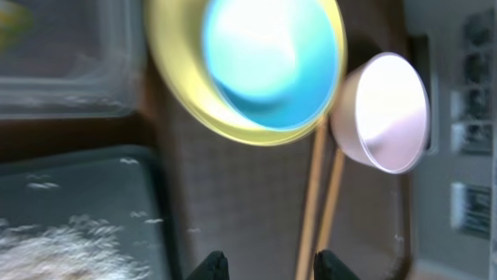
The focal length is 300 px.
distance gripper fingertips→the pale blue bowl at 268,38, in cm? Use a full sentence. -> From the end effector fingertips to the pale blue bowl it is 23.7 cm.
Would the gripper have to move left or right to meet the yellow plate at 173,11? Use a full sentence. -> To line up with the yellow plate, the gripper must shift left.
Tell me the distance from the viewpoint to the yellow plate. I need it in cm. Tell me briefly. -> The yellow plate is at a depth of 22.8 cm.
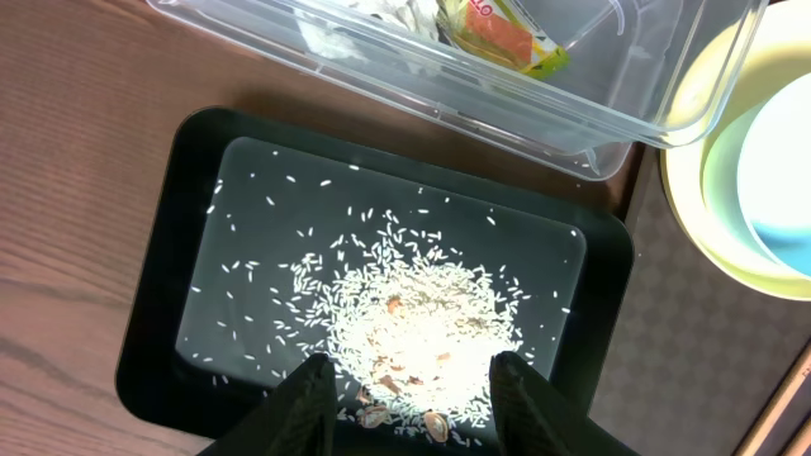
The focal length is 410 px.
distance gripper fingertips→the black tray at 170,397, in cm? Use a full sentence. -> From the end effector fingertips to the black tray it is 23.6 cm.
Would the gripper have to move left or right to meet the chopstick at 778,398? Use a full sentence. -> To line up with the chopstick at 778,398, the gripper must shift right.
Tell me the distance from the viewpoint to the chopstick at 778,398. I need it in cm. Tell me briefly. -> The chopstick at 778,398 is at a depth of 27.3 cm.
